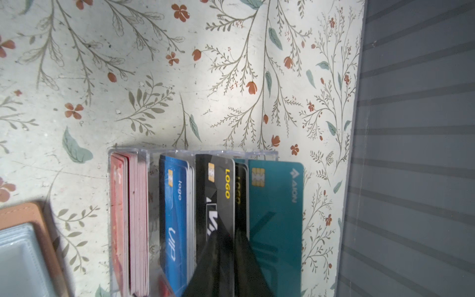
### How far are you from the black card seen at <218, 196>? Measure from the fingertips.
Approx. 2.3 cm

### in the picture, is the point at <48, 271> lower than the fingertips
Yes

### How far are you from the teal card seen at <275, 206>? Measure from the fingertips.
Approx. 3.5 cm

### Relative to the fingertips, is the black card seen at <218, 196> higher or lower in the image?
Higher

